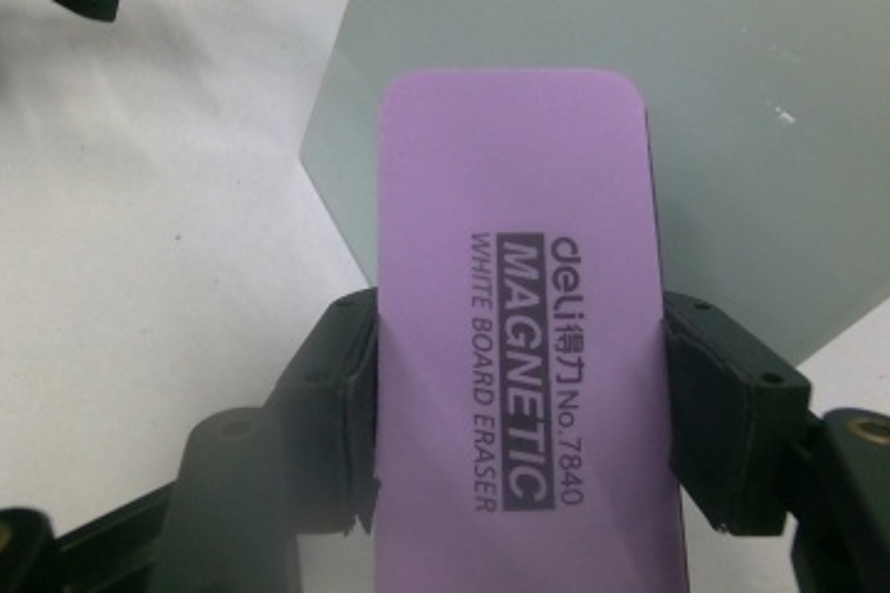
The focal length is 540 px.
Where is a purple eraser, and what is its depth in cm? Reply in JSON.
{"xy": [530, 495], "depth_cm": 8.5}
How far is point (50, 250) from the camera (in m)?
0.217
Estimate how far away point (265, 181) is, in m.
0.257
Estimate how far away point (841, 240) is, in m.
0.103
